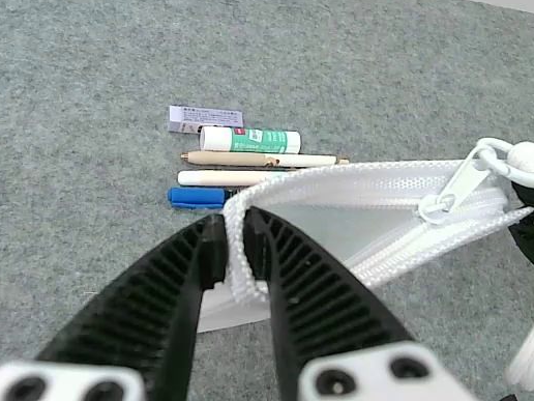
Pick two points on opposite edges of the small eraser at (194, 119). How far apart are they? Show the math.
Physical size ~ 5.5 cm
Opposite edges: (169, 119), (242, 119)
Apparent size = 242 - 169 = 73 px
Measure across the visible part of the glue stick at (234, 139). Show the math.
Physical size ~ 7.8 cm
Opposite edges: (198, 138), (300, 142)
Apparent size = sqrt((300 - 198)**2 + (142 - 138)**2) = 102 px
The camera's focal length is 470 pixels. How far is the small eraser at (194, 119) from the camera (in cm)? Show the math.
Depth = focal length * physical size / apparent size = 470 * 5.5 / 73 = 35.4 cm
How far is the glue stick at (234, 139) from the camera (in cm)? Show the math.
Depth = focal length * physical size / apparent size = 470 * 7.8 / 102 = 35.9 cm
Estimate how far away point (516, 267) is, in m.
0.378
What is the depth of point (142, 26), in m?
0.370
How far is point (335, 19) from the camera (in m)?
0.437
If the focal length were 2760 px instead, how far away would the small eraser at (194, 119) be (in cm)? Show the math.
Depth = focal length * physical size / apparent size = 2760 * 5.5 / 73 = 207.9 cm
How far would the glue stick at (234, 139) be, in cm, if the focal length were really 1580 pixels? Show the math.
Depth = focal length * physical size / apparent size = 1580 * 7.8 / 102 = 120.8 cm
